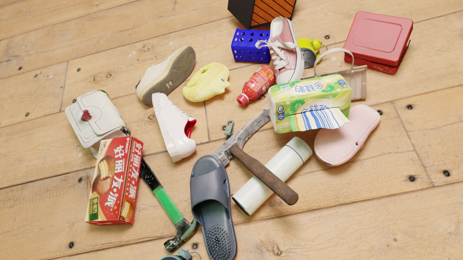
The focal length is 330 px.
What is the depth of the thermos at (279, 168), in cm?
83.8
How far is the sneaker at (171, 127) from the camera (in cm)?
97.8
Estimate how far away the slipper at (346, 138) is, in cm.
85.6
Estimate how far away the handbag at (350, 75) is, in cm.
86.6
